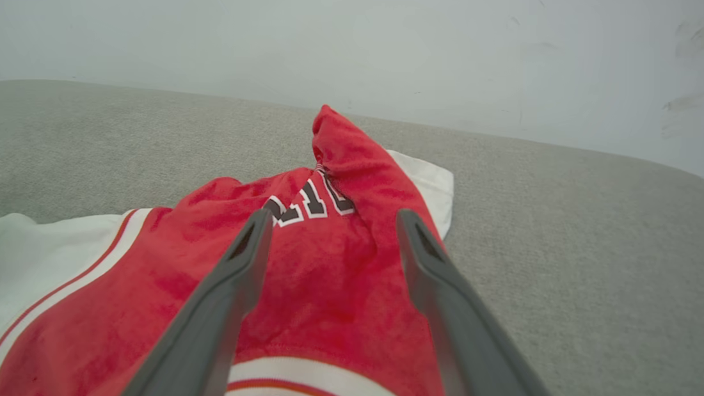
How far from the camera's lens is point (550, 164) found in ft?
1.063

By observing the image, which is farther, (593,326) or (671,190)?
(671,190)

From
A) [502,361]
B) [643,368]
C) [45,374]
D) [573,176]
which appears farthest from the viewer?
[573,176]

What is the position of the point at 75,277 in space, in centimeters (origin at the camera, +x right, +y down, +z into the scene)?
(-16.3, 4.7, 16.8)

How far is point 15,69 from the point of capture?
67.2 centimetres

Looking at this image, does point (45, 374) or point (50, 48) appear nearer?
point (45, 374)

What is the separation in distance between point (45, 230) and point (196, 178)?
0.110 m

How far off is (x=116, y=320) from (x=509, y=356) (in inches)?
6.91

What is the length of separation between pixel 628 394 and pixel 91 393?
0.259m

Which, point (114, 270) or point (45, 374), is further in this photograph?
point (114, 270)

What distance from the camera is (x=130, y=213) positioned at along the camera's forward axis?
0.201 metres

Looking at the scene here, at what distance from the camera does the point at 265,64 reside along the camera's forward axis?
53.9 cm

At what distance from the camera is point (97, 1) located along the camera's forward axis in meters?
0.530

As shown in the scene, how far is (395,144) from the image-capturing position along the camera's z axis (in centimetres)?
32.6

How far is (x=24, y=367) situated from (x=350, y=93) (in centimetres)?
51.2

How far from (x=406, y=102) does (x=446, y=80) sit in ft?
0.231

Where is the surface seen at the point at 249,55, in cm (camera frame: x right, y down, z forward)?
(-18.0, -25.0, 53.5)

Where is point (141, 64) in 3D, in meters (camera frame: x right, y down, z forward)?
(-0.420, -0.269, 0.588)

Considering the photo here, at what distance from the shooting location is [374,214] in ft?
0.527

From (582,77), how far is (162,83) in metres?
0.732

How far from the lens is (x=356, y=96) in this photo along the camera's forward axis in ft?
1.780

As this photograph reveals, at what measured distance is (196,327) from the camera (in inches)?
2.49

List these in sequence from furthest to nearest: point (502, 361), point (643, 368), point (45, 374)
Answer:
point (643, 368) > point (45, 374) > point (502, 361)
